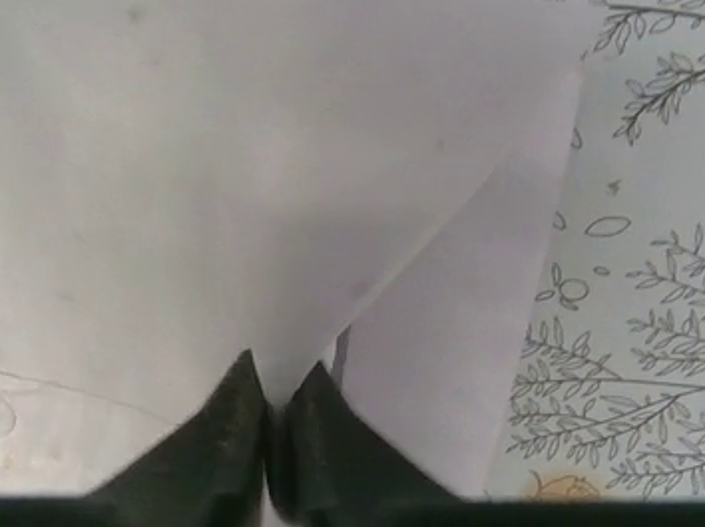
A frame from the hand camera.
### For someone facing the lens head-on, which arm, right or left, could reach the white fabric at (100, 108) without crossing their body?
right

### Suppose the lens faces north horizontally: is the white fabric at (100, 108) more to the east or west of the image centre?
west

